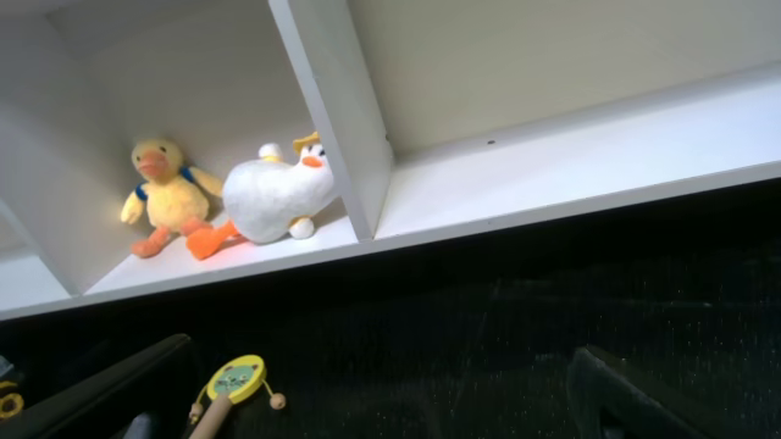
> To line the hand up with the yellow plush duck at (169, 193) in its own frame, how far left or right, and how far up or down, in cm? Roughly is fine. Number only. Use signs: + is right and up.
(-25, -11)
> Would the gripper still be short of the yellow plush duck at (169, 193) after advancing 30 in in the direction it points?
no
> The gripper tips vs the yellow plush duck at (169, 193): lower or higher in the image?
lower
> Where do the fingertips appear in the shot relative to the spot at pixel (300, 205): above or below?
below
